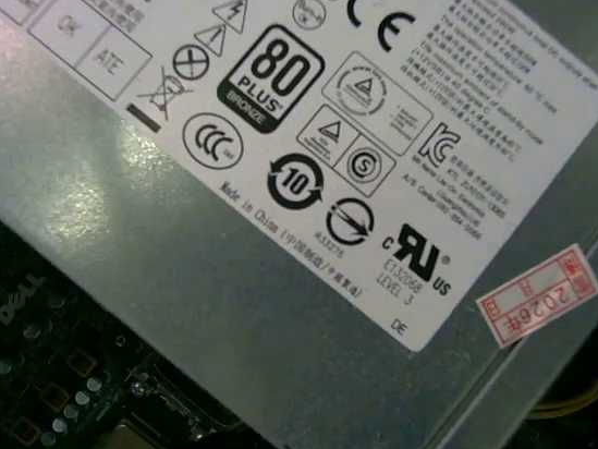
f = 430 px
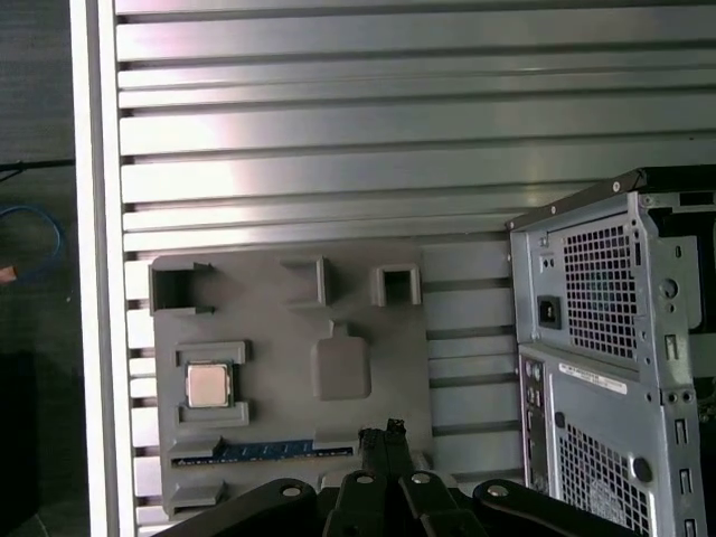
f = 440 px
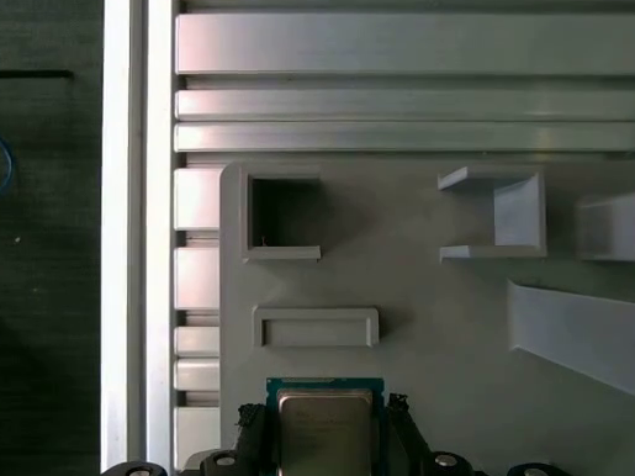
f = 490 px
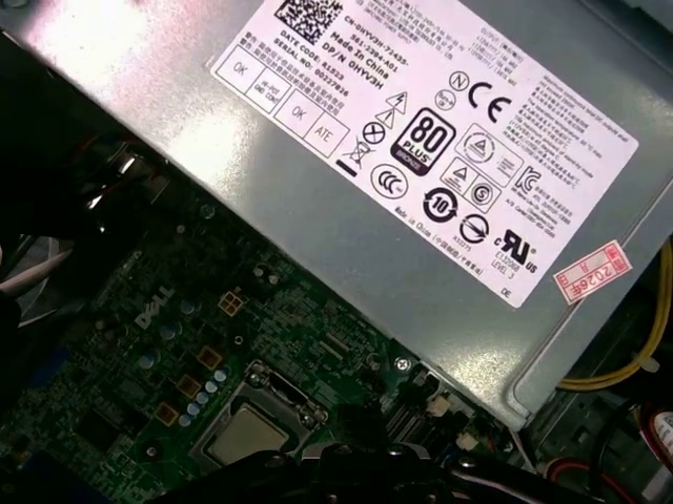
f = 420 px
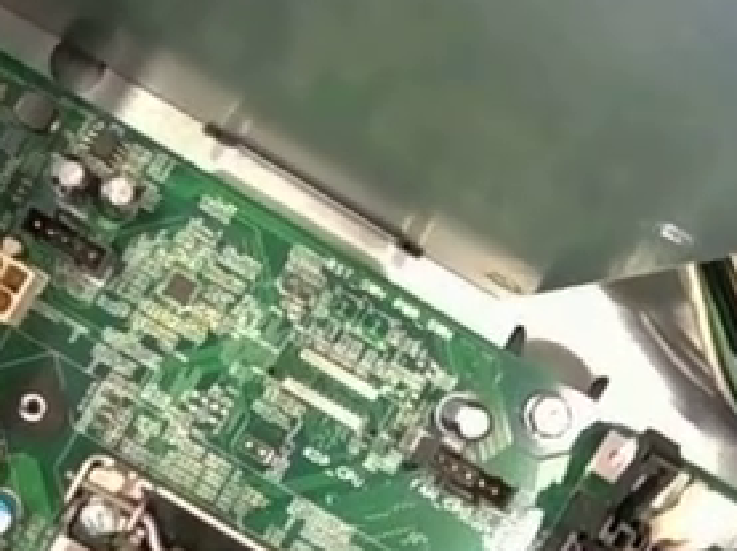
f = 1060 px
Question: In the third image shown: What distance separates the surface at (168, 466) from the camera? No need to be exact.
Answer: 241 millimeters.

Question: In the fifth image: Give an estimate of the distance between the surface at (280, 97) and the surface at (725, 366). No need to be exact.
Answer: 89 millimeters.

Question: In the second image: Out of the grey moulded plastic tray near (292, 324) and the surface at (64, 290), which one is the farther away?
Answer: The surface at (64, 290).

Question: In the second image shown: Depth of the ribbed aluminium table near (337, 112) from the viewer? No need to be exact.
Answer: 372 millimeters.

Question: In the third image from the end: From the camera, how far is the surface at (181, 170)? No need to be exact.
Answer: 244 millimeters.

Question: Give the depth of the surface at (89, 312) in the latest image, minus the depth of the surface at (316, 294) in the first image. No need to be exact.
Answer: 123 millimeters.

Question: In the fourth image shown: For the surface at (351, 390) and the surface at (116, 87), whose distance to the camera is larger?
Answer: The surface at (351, 390).

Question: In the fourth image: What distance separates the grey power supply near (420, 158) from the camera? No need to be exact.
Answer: 83 millimeters.

